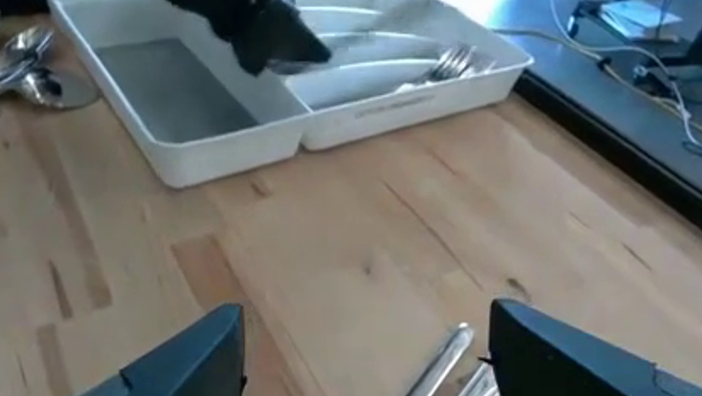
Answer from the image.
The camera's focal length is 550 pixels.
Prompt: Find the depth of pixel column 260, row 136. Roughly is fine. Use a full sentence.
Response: In this image, the depth of pixel column 260, row 136 is roughly 39 centimeters.

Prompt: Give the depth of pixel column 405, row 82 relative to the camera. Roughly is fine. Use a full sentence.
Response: The depth at pixel column 405, row 82 is 52 centimeters.

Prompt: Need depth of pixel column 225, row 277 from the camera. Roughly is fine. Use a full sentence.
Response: The camera sees pixel column 225, row 277 at a depth of 34 centimeters.

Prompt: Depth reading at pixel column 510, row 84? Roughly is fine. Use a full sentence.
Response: Relative to the camera, pixel column 510, row 84 sits at a depth of 55 centimeters.

